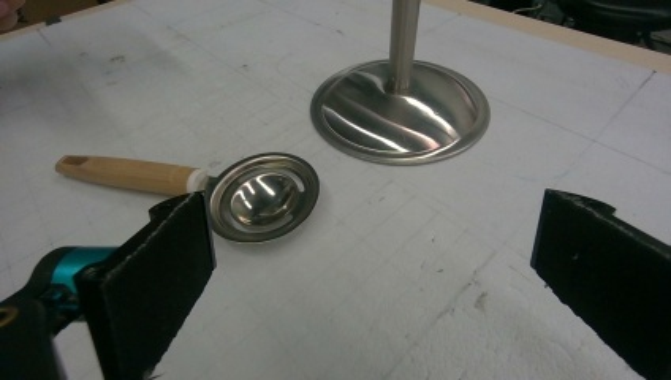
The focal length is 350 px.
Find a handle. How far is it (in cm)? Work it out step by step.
Pixel: (146, 176)
Endpoints: (129, 187), (132, 160)
Span in pixels = sqrt((132 - 129)^2 + (187 - 160)^2) = 27 px
Actual span: about 1.9 cm
Distance from the camera = focal length * actual span / span in pixels = 350 * 1.9 / 27 = 24.6 cm
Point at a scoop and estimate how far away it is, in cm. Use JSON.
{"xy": [261, 195], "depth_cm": 22.6}
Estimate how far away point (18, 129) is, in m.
0.308
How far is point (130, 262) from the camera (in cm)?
6.4
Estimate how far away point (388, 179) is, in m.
0.237
